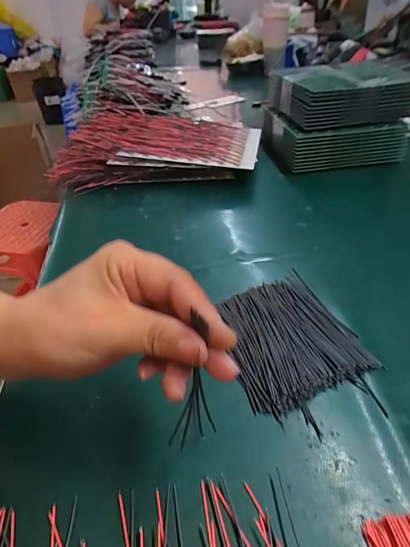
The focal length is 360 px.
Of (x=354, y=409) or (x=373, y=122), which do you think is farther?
(x=373, y=122)

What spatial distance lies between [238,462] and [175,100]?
2.587ft

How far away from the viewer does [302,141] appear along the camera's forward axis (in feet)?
1.910

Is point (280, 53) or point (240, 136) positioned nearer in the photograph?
point (240, 136)

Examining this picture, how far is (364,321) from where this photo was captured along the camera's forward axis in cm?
33.5

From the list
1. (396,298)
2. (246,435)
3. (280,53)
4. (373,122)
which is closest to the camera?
(246,435)

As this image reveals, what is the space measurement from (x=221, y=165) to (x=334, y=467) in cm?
45.3

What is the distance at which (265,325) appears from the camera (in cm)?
32.0

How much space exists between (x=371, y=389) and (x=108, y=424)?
19.9cm

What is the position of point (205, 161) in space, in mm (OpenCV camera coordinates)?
(1, -175, 572)

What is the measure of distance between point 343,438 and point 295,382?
0.048 m

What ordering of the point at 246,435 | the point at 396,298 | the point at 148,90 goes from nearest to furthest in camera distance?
the point at 246,435 → the point at 396,298 → the point at 148,90

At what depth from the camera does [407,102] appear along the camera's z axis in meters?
0.578

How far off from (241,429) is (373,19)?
257.8cm

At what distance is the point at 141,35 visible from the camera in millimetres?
1087

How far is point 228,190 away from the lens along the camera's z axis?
613 mm

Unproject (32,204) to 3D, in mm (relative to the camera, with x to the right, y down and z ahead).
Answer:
(-586, -233, 1243)

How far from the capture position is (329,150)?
610 millimetres

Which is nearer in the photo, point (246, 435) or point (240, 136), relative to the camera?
point (246, 435)

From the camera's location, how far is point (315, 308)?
0.344 metres

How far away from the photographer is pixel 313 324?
327 mm

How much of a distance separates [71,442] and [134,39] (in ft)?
3.725

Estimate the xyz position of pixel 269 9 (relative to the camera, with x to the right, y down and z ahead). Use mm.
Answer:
(204, -835, 1176)
